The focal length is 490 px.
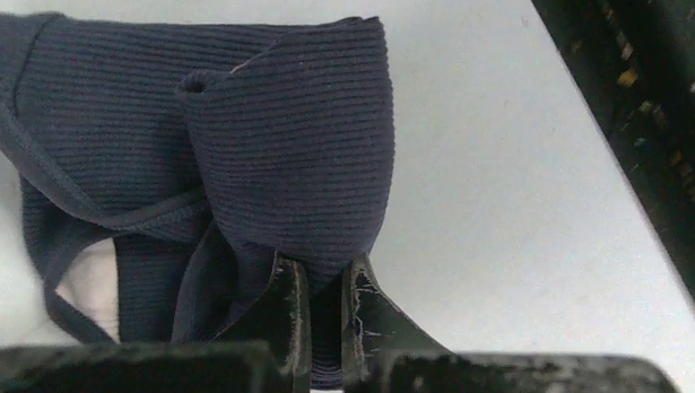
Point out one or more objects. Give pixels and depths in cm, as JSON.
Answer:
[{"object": "dark strip", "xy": [692, 132], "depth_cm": 18.2}]

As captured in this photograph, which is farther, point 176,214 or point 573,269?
point 573,269

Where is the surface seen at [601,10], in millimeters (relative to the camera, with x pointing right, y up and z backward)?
(93, 68, -180)

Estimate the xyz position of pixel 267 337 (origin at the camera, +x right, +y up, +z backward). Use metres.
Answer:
(-0.014, -0.024, -0.083)

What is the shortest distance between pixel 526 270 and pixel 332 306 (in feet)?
0.334

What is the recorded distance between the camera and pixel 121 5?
14.7cm

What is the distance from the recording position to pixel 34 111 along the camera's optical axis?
12.4cm

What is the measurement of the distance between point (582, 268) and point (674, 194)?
5.5 centimetres

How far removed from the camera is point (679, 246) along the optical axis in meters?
0.204

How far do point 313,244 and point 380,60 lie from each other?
48 millimetres

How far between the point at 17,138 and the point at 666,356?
9.43 inches

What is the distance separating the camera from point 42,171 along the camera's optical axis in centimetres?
12.5

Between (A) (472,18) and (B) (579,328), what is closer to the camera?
(A) (472,18)

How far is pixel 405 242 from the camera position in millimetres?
174

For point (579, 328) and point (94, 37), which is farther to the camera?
point (579, 328)

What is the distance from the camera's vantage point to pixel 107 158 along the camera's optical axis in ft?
0.419

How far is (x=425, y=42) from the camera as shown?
0.524ft

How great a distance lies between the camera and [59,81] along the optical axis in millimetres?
123
